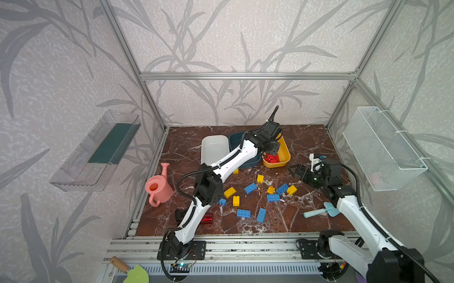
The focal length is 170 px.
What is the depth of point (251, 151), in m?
0.63
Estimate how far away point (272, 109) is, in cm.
117.3
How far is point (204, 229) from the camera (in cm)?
81.2
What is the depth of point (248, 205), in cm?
88.3
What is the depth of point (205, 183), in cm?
58.7
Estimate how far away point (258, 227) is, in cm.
81.3
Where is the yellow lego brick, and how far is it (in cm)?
(236, 199), 86.9 cm
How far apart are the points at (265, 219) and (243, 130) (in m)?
0.60
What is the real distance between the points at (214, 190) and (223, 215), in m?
0.38
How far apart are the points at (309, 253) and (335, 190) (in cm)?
34.6
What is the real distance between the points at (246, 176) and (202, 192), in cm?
43.7
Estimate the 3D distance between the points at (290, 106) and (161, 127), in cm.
89.8
